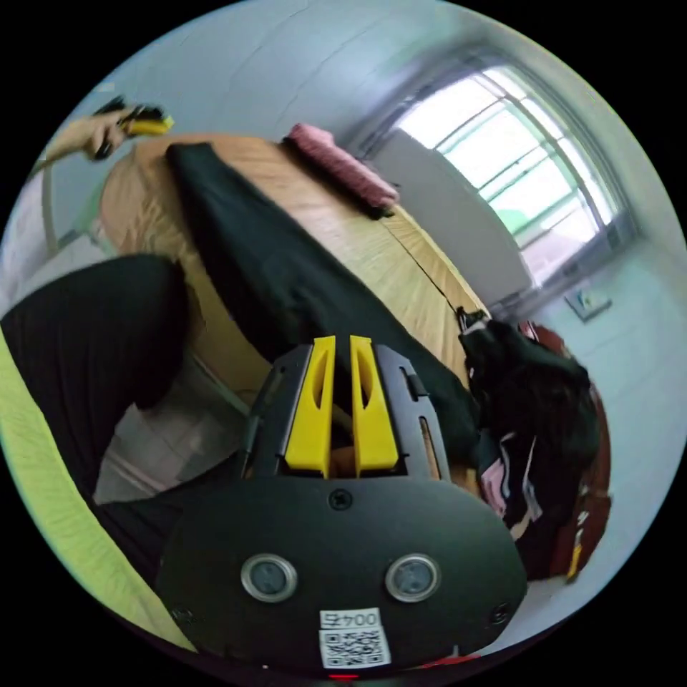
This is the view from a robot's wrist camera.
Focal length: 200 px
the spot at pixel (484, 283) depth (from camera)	220.7 cm
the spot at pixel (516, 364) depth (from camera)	61.1 cm
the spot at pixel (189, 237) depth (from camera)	27.1 cm
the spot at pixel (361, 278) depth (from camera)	53.1 cm
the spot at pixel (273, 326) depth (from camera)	28.0 cm
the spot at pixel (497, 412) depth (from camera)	58.0 cm
